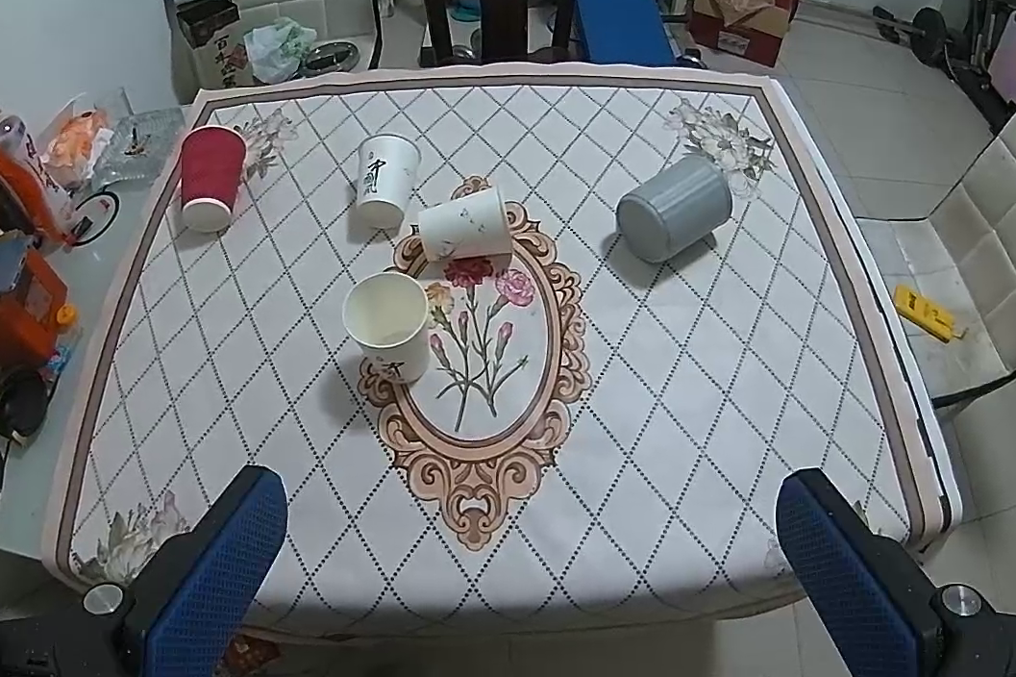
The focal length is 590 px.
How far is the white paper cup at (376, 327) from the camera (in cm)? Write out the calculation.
Real span ≈ 7.0 cm
Edges: (345, 327), (428, 327)
Span in the image = 428 − 345 = 83 px
Distance from the camera = focal length × real span / span in the image = 590 × 7.0 / 83 = 49.8 cm
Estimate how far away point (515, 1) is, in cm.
129.2
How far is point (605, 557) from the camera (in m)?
0.45
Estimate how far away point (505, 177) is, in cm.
68.9
